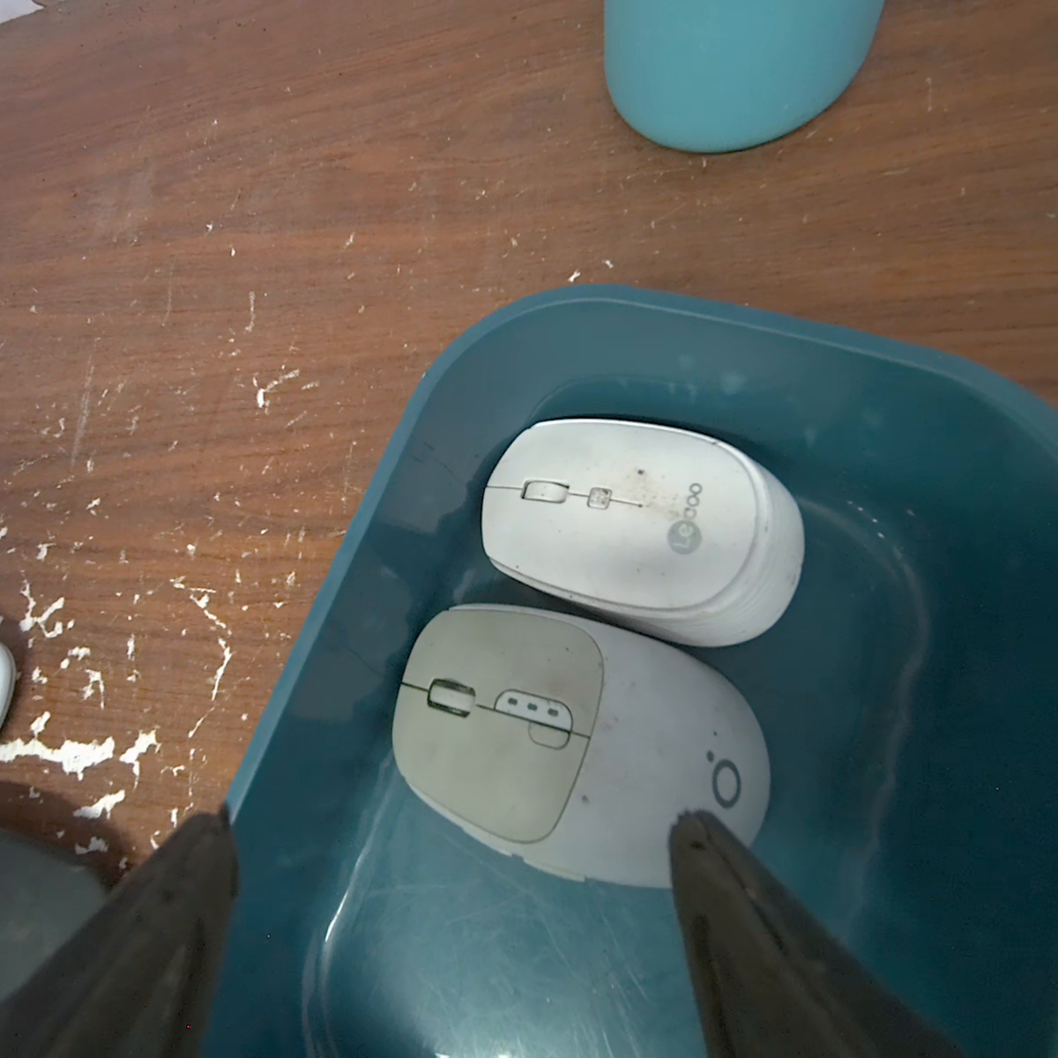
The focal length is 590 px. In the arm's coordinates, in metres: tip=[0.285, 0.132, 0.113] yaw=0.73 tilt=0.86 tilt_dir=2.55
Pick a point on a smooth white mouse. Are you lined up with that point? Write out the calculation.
Smooth white mouse: at (570, 733)
Spot straight below the gripper: (514, 817)
Gap right in the image ≈ 0.015 m
Gap up in the image ≈ 0.019 m
Image right, in the arm's axes = (cos(yaw), sin(yaw)) = (cos(0.73), sin(0.73)) = (0.745, 0.667)
Image up, in the arm's axes = (-sin(yaw), cos(yaw)) = (-0.667, 0.745)
Move = gap right × image right + gap up × image up = 0.015 × (0.745, 0.667) + 0.019 × (-0.667, 0.745) = (-0.001, 0.024) m
Goal = tip + move = (0.285, 0.132) + (-0.001, 0.024) = (0.284, 0.156) m
Distance to move = √((-0.001)² + 0.024²) = 0.024 m
Lined up (within 0.02 m)? 0.024 ≥ 0.02, so no
